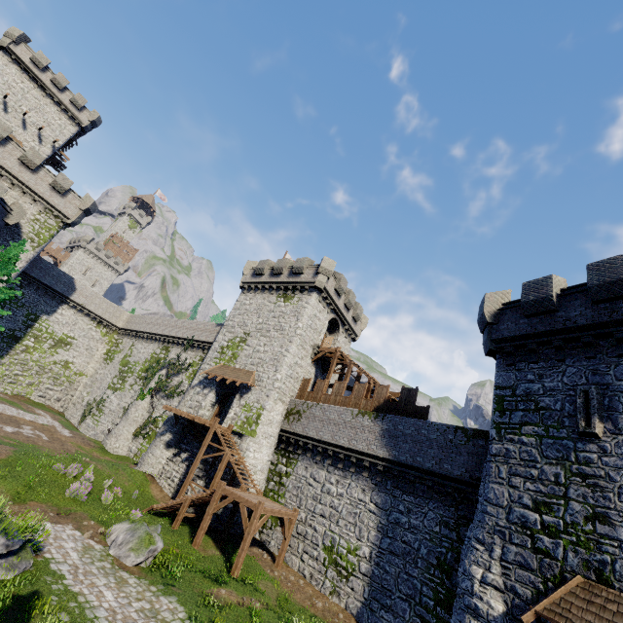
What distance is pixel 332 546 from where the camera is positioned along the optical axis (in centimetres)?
1792

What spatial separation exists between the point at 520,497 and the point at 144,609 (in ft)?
45.3

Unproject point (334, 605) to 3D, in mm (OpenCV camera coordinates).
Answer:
(1165, 14992, 15859)

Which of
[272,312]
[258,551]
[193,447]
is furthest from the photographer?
[272,312]

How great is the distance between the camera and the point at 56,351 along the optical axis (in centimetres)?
4144

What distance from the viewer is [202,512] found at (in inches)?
773

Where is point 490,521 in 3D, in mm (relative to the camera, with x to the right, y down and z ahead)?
(6948, 8160, 12117)

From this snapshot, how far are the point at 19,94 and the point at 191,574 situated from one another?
55.8 metres

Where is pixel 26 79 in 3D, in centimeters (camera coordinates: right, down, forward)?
(-3596, -2932, 3934)

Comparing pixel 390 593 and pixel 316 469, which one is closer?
pixel 390 593

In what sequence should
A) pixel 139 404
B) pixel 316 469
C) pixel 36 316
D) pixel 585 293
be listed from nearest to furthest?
pixel 585 293 → pixel 316 469 → pixel 139 404 → pixel 36 316

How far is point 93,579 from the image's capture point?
430 inches

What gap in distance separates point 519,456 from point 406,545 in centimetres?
760

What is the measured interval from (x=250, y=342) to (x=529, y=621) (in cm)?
2421

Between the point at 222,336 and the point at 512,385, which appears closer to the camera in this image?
the point at 512,385

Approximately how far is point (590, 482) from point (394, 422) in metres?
9.77

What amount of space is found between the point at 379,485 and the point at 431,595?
5.13 m

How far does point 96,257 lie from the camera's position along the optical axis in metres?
75.4

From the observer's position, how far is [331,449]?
21.1 meters

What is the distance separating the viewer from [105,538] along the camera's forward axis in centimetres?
1426

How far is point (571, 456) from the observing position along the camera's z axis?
1110cm

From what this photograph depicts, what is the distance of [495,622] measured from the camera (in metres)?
10.3

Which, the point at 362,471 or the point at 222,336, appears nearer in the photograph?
the point at 362,471
